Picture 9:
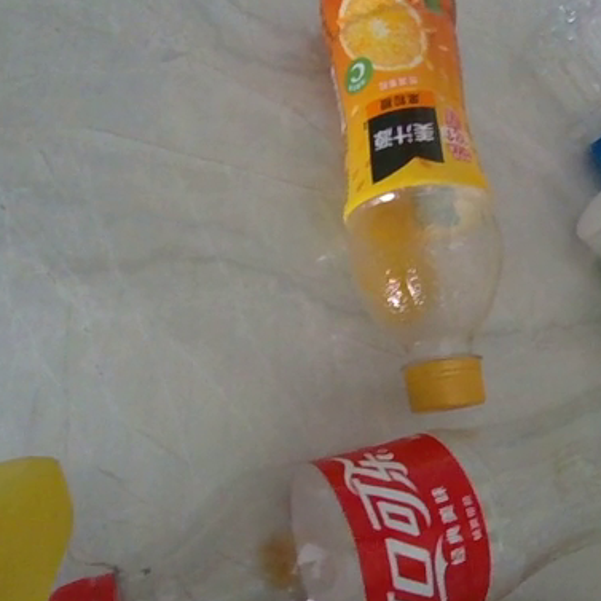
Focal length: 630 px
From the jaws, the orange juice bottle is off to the right as seen in the photo.
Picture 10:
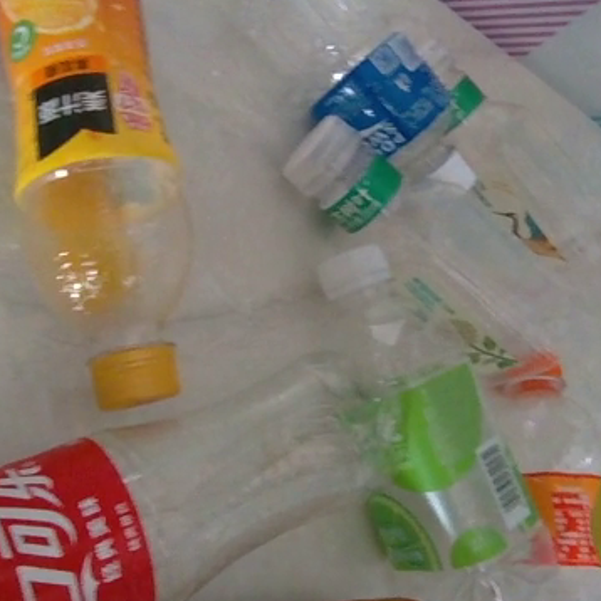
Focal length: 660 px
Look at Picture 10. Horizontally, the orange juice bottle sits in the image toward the left.
